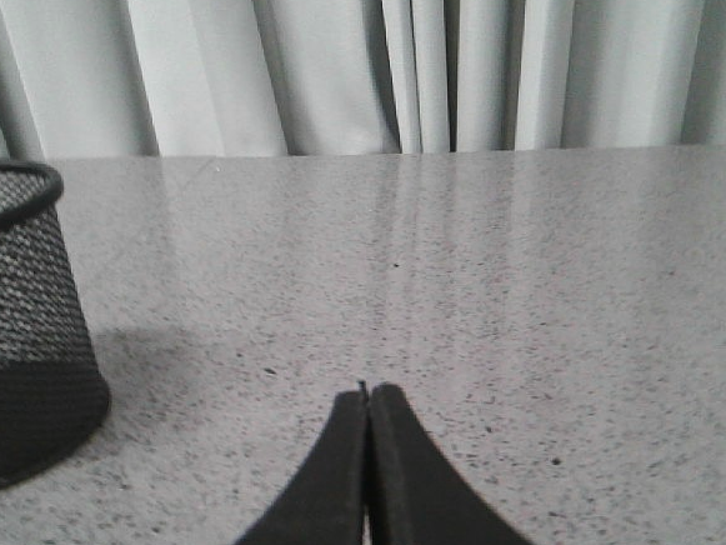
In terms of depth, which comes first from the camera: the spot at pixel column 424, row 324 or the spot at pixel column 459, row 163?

spot at pixel column 424, row 324

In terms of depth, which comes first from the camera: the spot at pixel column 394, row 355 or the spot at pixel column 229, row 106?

spot at pixel column 394, row 355

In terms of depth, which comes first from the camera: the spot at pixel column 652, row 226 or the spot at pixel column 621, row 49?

spot at pixel column 652, row 226

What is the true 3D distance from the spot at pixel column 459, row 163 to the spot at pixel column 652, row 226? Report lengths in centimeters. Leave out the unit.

19.4

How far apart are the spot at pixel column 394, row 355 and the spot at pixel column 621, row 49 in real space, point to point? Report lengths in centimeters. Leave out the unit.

45.2

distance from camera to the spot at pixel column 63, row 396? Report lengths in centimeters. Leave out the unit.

23.1

